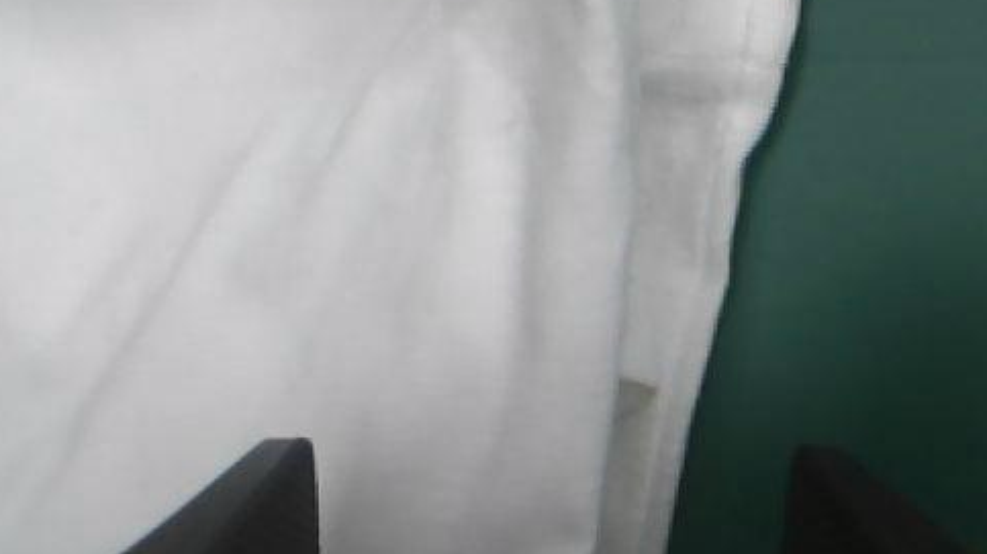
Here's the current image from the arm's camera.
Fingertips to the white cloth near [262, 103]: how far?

9.7 centimetres

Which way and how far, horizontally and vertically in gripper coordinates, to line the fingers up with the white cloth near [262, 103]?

5.1 centimetres to the left / 3.4 centimetres up

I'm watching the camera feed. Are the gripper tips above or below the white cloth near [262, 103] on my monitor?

below

